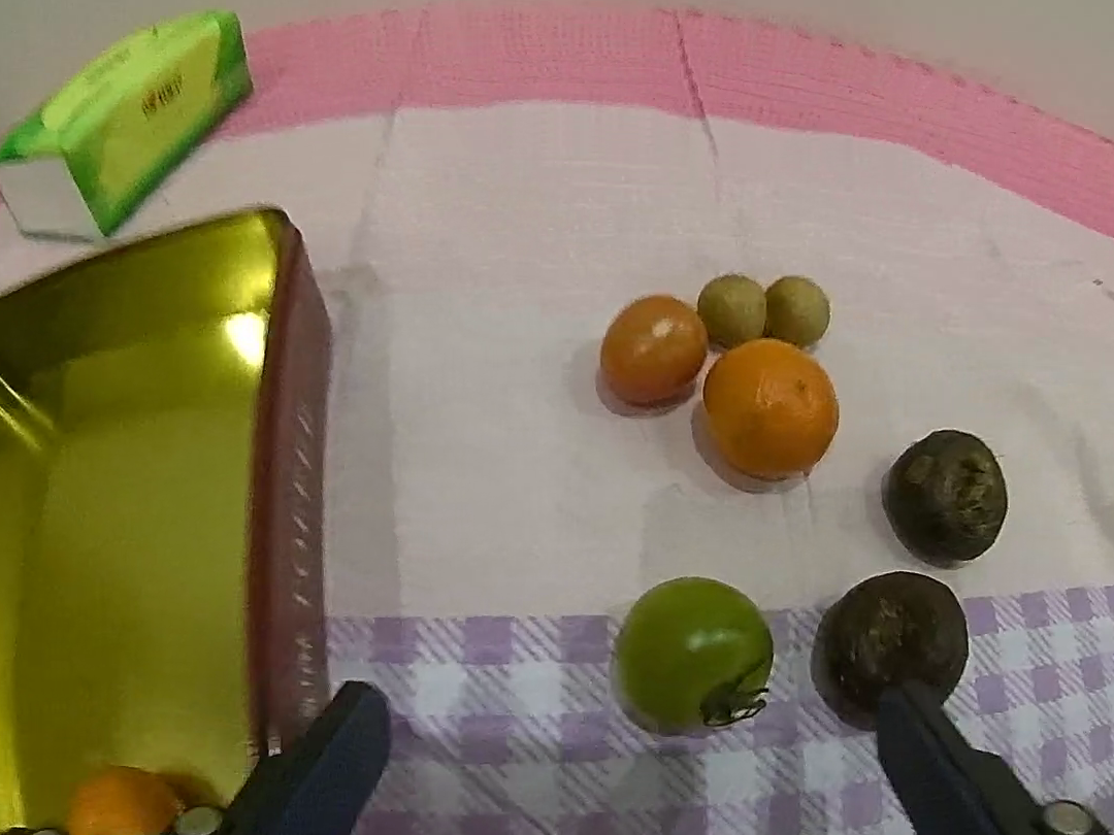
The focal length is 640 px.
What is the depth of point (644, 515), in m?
0.19
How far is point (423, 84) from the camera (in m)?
0.27
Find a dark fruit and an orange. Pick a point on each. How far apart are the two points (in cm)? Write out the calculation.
Dark fruit: at (945, 486), depth ≈ 18.1 cm
Orange: at (767, 398), depth ≈ 17.3 cm
Gap in the image plane ≈ 6.4 cm
Depth gap = 18.1 - 17.3 = 0.8 cm
Straight-line distance = √(gap in the image plane² + depth gap²) = √(6.4² + 0.8²) = 6.4 cm
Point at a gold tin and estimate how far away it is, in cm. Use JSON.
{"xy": [97, 570], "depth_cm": 15.0}
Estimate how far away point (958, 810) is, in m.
0.08
